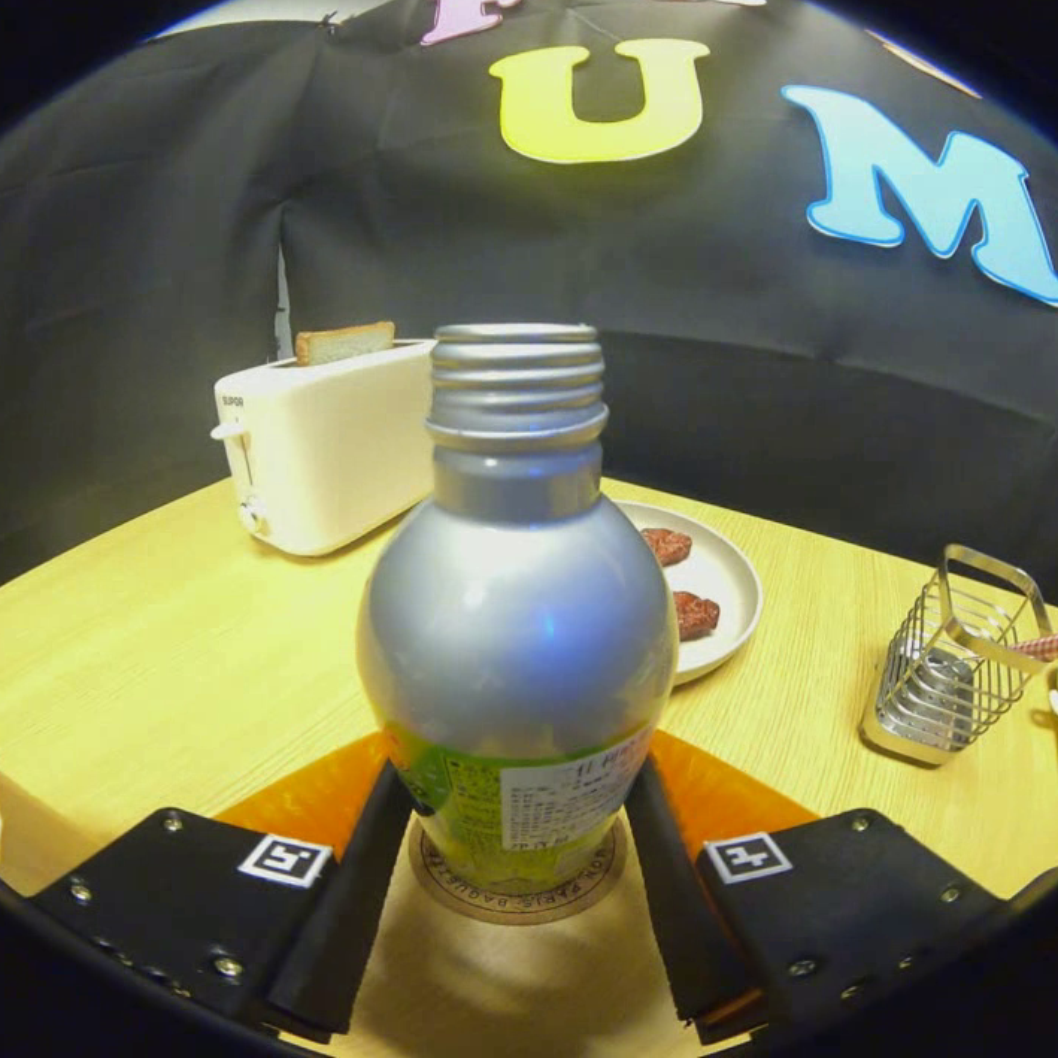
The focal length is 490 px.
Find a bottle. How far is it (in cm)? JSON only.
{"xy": [518, 625], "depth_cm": 7.0}
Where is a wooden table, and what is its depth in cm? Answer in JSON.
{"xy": [148, 655], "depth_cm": 27.2}
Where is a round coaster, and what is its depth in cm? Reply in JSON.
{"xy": [514, 906], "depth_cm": 12.8}
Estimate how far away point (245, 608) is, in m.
0.321
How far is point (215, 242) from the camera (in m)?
0.628
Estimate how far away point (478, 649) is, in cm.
7.0
